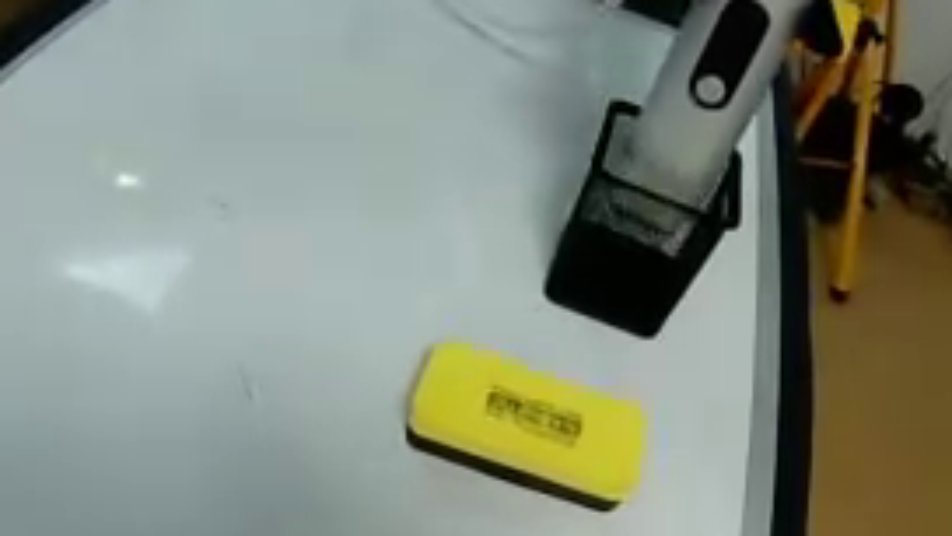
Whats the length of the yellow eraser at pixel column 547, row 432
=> 10.7 centimeters
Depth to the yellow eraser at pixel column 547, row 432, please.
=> 33.8 centimeters
